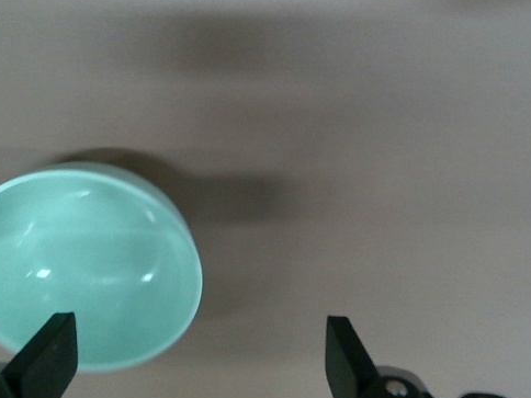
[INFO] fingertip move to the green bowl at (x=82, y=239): Left by 0.087 m / up by 0.001 m / forward by 0.115 m.
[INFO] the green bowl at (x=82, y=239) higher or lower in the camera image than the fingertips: Higher.
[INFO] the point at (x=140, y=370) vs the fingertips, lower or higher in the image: Lower.
